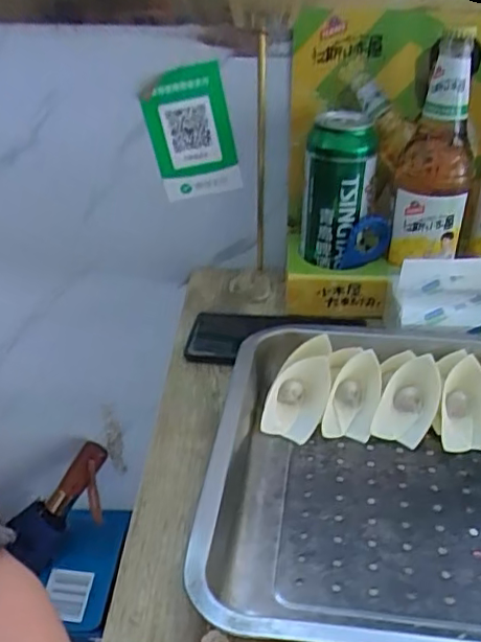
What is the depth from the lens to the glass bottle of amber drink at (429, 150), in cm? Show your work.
Edges: (466, 29), (413, 259)
Physical size across the line of sight ≈ 21.6 cm
Size in the image = √((466 − 413)² + (259 − 29)²) = 236 px
Focal length ≈ 630 px
Depth = focal length × physical size / size in the image = 630 × 21.6 / 236 = 57.7 cm
